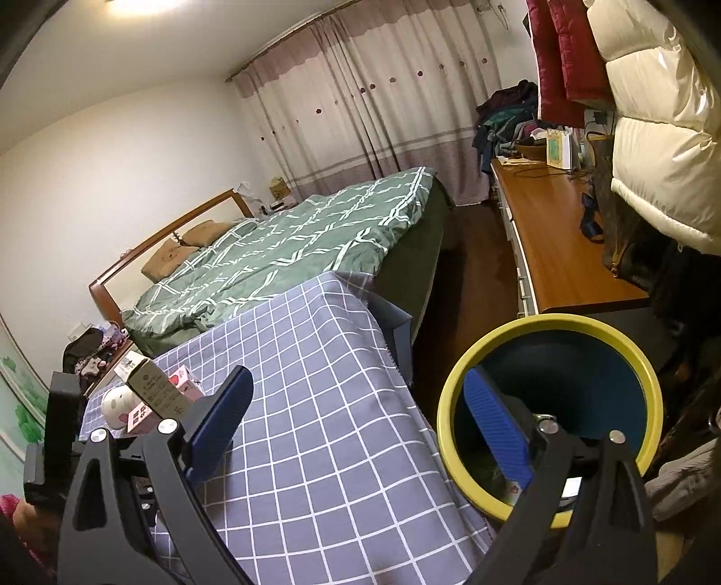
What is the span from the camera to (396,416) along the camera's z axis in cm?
20.1

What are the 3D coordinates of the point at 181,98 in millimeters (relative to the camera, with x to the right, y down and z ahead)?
(-2010, -2240, 2073)

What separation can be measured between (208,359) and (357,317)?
23.0 centimetres

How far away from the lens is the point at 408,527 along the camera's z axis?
121mm

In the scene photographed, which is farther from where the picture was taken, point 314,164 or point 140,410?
point 314,164

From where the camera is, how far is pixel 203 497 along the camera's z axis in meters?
0.172

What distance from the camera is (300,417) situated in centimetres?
22.8

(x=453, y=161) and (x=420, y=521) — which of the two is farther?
(x=453, y=161)

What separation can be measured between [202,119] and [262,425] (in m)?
3.490

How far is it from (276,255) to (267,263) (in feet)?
0.238

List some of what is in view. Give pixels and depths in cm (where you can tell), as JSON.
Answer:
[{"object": "yellow-rimmed blue bin", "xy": [451, 395], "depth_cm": 24.3}, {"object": "wooden desk", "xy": [554, 243], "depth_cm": 59.3}, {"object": "green bed", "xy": [292, 252]}]

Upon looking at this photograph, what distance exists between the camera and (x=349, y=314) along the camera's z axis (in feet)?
1.092

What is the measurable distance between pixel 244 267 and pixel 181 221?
1508mm

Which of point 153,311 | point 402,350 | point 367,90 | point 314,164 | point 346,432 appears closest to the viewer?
point 346,432

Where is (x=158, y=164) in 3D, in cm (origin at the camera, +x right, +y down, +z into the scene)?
(-198.1, -129.2, 200.2)

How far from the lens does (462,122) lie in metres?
2.152

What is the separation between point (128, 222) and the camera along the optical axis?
1790 millimetres

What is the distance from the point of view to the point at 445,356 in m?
1.248
